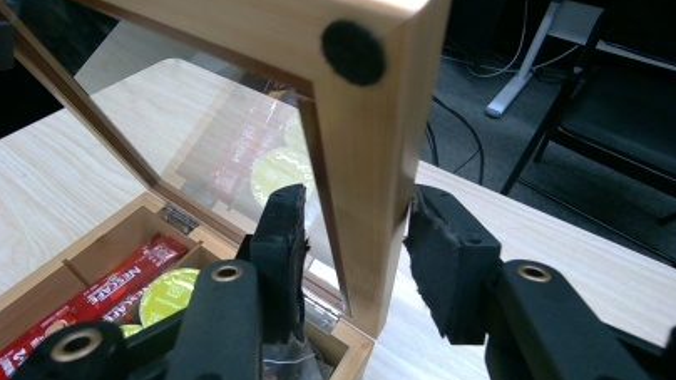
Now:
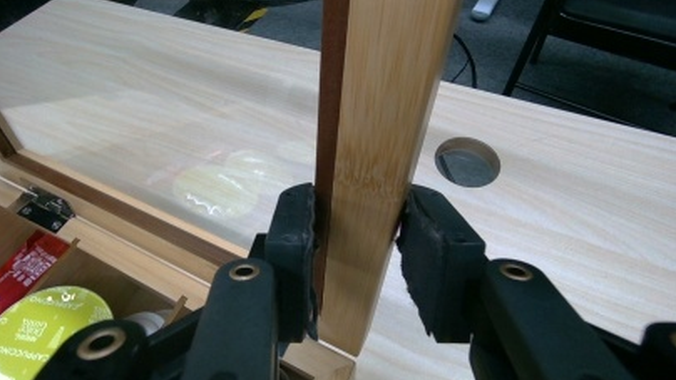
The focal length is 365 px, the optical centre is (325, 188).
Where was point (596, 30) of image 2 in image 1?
[587, 146]
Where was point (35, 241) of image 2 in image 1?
[158, 239]
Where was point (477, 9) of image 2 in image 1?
[491, 107]
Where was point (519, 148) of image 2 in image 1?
[501, 232]
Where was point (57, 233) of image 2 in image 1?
[188, 235]
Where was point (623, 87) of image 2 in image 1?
[615, 197]
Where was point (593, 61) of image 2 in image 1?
[590, 168]
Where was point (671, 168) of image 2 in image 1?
[609, 265]
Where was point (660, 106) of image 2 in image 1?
[647, 219]
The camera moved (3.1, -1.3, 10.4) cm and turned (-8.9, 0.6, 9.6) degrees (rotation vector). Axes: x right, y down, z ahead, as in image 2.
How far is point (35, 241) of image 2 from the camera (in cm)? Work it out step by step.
Match in image 1: (158, 239)
Lens distortion: small
With the camera's turn undone = (158, 239) rotated by (8.9, -0.6, -9.6) degrees = (162, 209)
Parallax in x = 162 - 35 = 127 px
Pixels from centre = 162 - 325 = -163 px
Depth = (focal length × move right - pixels from centre × move ahead) / parallax = (365 × 3.1 - (-163) × 10.4) / 127 = (1131.5 - (-1695.2)) / 127 = 2826.7 / 127 = 22.3 cm
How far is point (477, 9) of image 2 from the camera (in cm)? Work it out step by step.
Match in image 1: (491, 107)
Lens distortion: small
With the camera's turn undone = (491, 107) rotated by (8.9, -0.6, -9.6) degrees = (474, 17)
Parallax in y = 17 - 9 = 8 px, too small to triangulate
Depth by eye ≈ 142.6 cm
